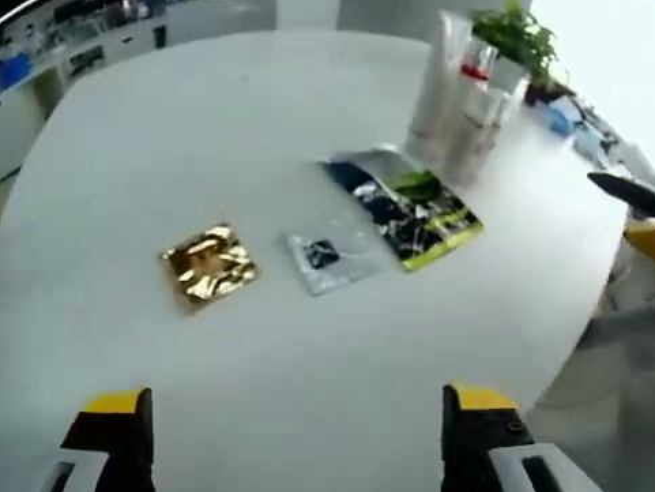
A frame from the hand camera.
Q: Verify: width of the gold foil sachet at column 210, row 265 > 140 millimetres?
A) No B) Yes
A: A
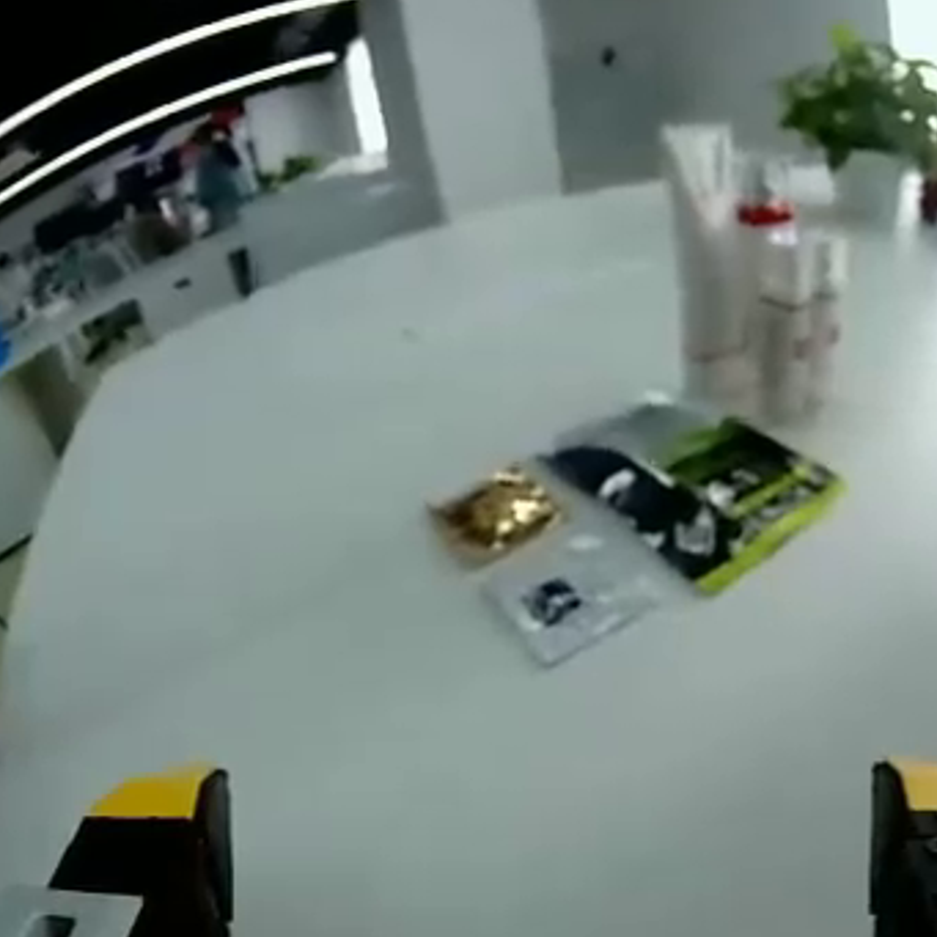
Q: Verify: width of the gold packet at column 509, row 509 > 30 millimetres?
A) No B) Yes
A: B
